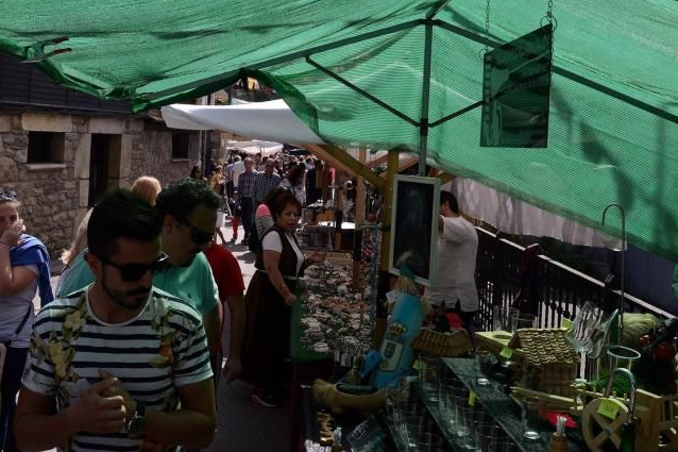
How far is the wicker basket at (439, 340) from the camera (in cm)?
368.4
